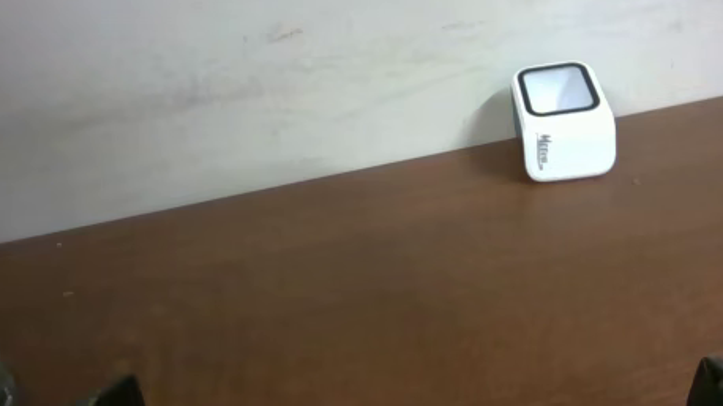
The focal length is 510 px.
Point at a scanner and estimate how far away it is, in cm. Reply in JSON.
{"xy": [565, 120], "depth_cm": 50.6}
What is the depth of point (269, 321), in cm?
40.7
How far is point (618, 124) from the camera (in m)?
0.630
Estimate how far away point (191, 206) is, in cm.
62.5
